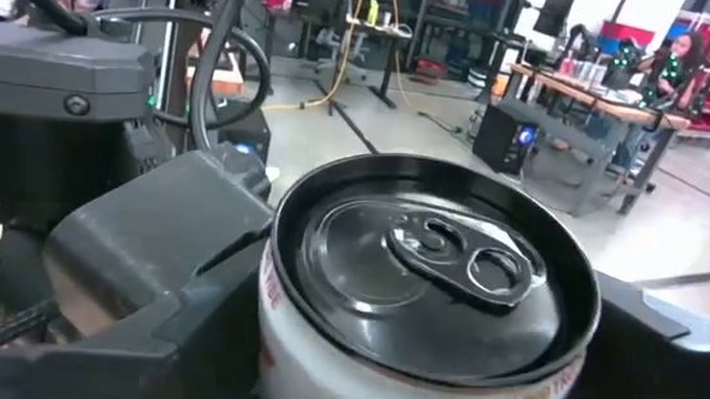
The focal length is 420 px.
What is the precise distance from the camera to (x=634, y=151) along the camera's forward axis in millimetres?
2919

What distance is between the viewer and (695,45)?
2831mm

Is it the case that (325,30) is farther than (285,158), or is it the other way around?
(325,30)

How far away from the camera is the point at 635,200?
3.10m

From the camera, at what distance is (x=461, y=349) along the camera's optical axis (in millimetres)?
65

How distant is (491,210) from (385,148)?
3164 millimetres

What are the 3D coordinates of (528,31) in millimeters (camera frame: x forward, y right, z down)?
(4114, 1751, -1692)

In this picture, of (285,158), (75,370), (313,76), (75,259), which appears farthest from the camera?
(313,76)

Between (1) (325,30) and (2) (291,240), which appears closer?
(2) (291,240)

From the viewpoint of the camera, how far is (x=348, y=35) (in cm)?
372.0

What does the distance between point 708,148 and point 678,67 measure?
2993 mm

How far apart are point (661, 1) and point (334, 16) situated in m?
2.83

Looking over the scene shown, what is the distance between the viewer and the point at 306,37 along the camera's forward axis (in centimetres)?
424.1

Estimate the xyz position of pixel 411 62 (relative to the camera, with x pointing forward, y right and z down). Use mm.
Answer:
(4998, 685, -1657)

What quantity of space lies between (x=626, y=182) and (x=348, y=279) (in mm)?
3663

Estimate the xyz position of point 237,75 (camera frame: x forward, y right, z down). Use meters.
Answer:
(1.516, -0.425, -0.452)

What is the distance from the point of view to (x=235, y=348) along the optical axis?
3.09 inches

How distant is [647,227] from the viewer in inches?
116.25

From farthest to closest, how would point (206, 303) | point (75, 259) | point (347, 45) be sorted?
point (347, 45) → point (75, 259) → point (206, 303)

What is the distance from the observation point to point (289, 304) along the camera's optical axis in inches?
2.56

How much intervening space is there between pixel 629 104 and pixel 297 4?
2673mm

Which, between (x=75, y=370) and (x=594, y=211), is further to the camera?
(x=594, y=211)

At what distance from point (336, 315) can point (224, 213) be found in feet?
0.17
